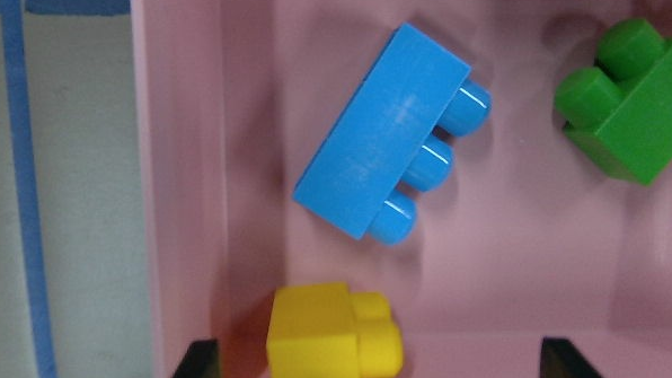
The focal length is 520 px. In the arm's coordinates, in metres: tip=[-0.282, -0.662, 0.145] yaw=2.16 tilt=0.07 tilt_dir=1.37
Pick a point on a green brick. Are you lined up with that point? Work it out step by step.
Green brick: at (630, 108)
Going straight down, the gripper lands at: (353, 220)
Offset right in the image ≈ 0.133 m
Offset up in the image ≈ 0.065 m
Image right, in the arm's axes = (cos(yaw), sin(yaw)) = (cos(2.16), sin(2.16)) = (-0.556, 0.831)
Image up, in the arm's axes = (-sin(yaw), cos(yaw)) = (-0.831, -0.556)
Move = offset right × image right + offset up × image up = 0.133 × (-0.556, 0.831) + 0.065 × (-0.831, -0.556) = (-0.128, 0.074) m
New position = tip + move = (-0.282, -0.662) + (-0.128, 0.074) = (-0.410, -0.588) m
Distance to move = √((-0.128)² + 0.074²) = 0.148 m
Lined up (within 0.02 m)? 0.148 ≥ 0.02, so no
